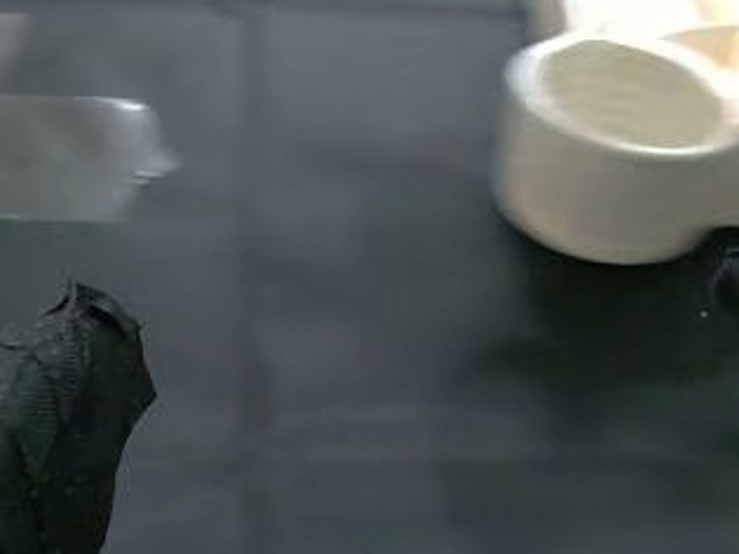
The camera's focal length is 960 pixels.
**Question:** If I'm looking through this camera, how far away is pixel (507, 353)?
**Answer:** 0.208 m

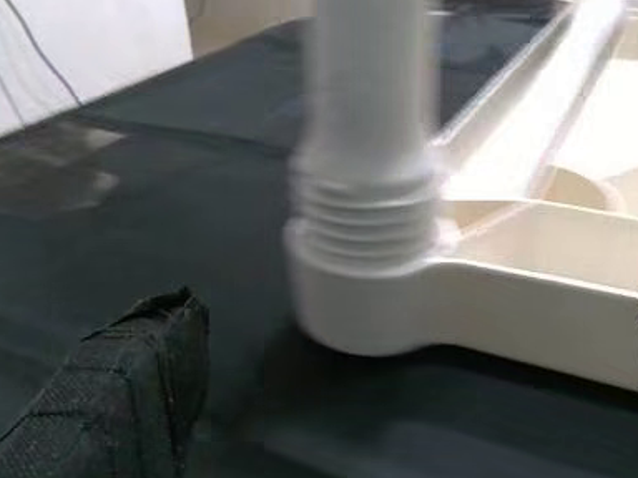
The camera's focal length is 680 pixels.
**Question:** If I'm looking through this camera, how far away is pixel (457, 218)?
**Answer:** 0.246 m

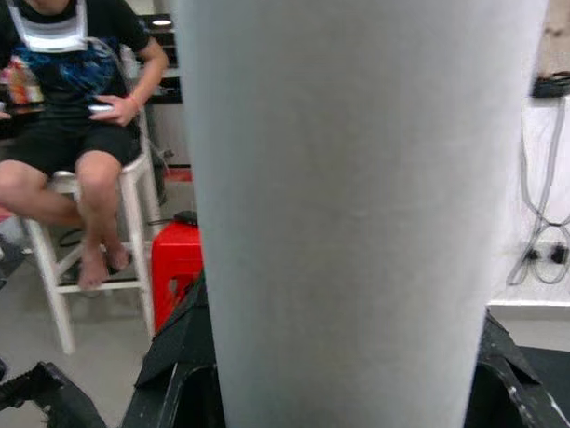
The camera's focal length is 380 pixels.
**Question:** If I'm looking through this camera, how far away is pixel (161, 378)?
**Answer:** 0.062 m

